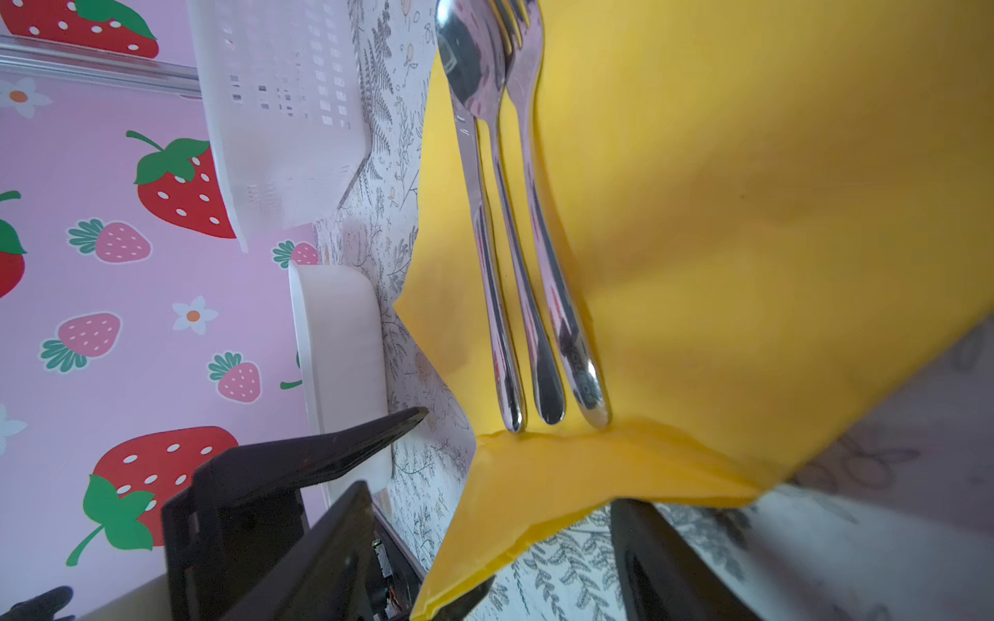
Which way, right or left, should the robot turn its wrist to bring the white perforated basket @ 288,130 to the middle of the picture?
left

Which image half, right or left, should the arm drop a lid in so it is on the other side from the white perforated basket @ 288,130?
right

